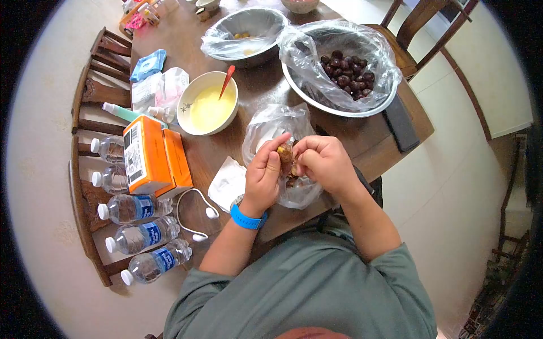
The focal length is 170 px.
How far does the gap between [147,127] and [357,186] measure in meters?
0.435

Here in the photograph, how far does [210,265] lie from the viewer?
0.320 m

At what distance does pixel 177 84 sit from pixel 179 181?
0.268m

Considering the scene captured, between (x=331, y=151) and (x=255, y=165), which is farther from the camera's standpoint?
(x=255, y=165)

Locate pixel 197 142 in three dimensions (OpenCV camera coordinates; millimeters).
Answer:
(-204, -68, 434)

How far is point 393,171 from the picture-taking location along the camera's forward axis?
1.191 m

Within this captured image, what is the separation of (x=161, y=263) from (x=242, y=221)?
22.1 cm

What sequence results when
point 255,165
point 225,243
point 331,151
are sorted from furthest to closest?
point 225,243
point 255,165
point 331,151

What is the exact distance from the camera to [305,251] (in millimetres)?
321

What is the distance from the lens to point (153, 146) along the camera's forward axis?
0.310m

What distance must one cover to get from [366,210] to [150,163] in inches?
16.29

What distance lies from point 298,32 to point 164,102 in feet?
1.240

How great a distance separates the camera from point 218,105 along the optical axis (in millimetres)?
371

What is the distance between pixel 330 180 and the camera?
0.811ft

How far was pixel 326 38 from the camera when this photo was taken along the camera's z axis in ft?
1.066

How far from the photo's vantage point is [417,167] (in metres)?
1.088

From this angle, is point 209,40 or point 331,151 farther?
point 209,40

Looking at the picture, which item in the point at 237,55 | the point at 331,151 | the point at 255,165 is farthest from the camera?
the point at 237,55

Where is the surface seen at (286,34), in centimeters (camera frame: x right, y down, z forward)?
(2.6, -26.3, 26.7)

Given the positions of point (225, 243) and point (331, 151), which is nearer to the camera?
point (331, 151)

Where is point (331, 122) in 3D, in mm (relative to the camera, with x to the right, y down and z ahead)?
(138, -106, 383)

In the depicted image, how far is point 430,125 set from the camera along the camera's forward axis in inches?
13.33

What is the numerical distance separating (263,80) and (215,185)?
297mm
